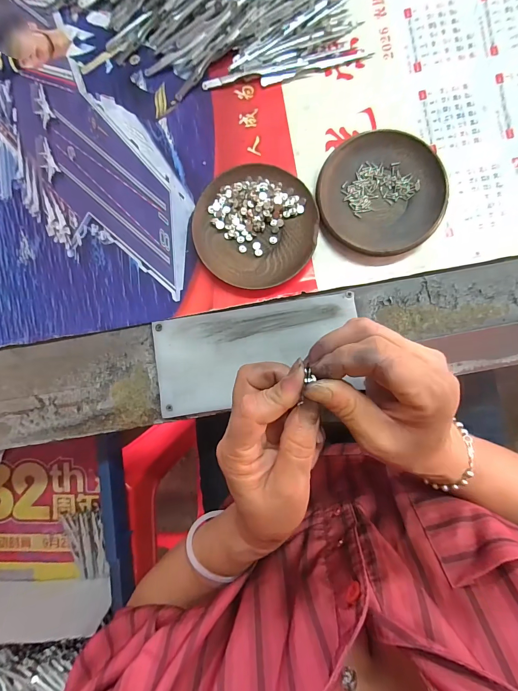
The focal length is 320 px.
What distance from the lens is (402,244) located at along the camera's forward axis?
0.288 m

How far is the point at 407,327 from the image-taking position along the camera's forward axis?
304 millimetres

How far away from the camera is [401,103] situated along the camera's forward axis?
30.7 centimetres

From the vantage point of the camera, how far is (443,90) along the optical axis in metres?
0.305

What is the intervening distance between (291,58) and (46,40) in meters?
0.256

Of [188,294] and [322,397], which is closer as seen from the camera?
[322,397]

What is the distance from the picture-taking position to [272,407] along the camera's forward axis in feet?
0.587

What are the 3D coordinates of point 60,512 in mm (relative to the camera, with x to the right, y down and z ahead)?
(-310, 260, 496)

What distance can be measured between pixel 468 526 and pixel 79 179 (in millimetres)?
458

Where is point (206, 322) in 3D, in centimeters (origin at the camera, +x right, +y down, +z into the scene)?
(-5.1, -2.2, 31.0)

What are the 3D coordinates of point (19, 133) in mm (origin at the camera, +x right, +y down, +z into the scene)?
(-250, -221, 332)

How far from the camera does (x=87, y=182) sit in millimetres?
327

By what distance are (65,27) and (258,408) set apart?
0.442m

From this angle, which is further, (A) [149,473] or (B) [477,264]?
(A) [149,473]

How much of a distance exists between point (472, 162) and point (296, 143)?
168 millimetres

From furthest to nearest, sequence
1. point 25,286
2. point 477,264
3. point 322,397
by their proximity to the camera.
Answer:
1. point 25,286
2. point 477,264
3. point 322,397

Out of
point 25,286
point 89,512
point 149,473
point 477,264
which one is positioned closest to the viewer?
point 477,264

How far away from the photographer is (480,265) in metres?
0.298

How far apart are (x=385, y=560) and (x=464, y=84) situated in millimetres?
420

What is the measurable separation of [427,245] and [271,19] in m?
0.257

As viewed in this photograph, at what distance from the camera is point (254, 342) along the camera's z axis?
304 mm

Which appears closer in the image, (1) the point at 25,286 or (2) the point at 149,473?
(1) the point at 25,286

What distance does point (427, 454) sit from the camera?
0.621 feet
